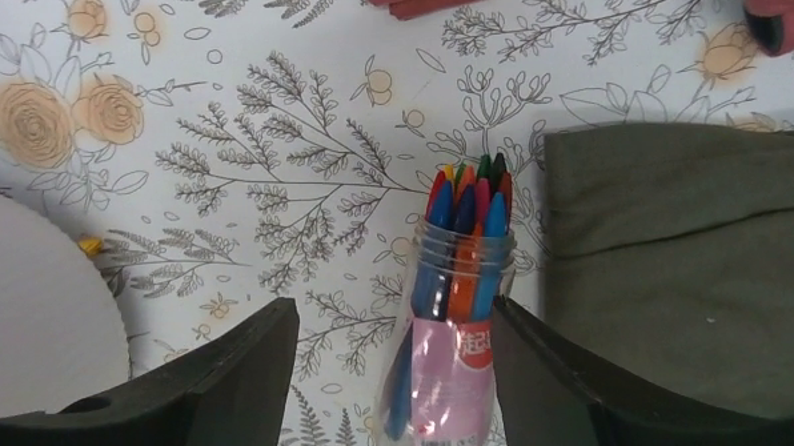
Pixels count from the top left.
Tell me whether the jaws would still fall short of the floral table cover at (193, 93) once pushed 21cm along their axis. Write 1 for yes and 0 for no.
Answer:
0
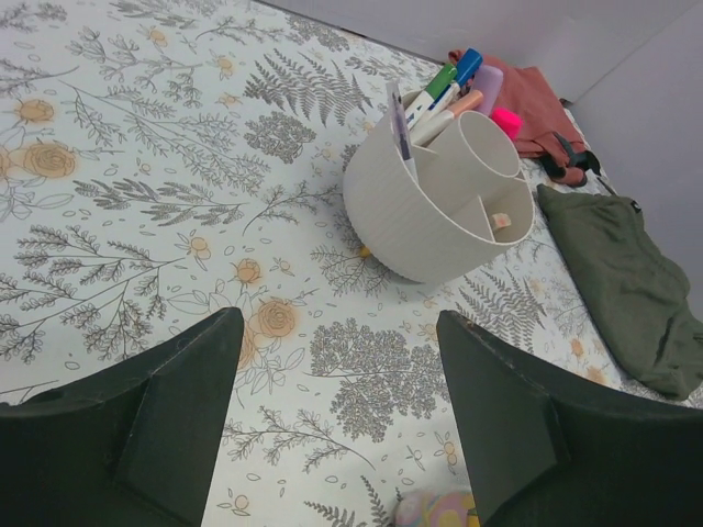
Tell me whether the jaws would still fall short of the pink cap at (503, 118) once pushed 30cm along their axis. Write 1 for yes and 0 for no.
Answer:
0
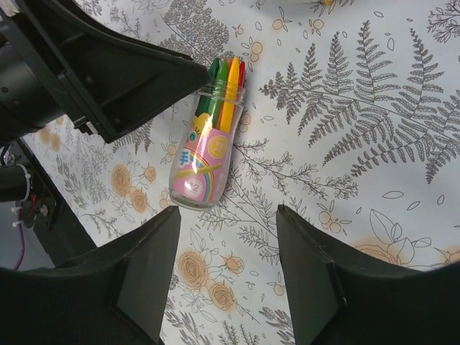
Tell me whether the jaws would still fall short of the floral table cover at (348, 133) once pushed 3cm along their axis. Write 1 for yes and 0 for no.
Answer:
1
